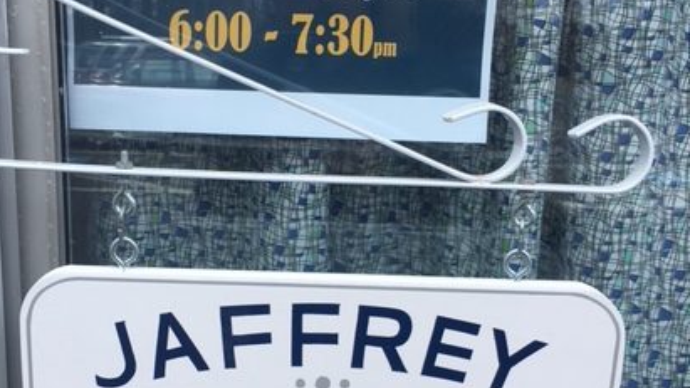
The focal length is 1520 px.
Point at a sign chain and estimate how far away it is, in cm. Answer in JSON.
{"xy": [123, 219], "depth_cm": 83.9}
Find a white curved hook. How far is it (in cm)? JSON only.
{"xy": [235, 78], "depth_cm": 76.1}
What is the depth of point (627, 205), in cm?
83.1
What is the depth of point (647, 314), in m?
0.848
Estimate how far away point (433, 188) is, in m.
0.842
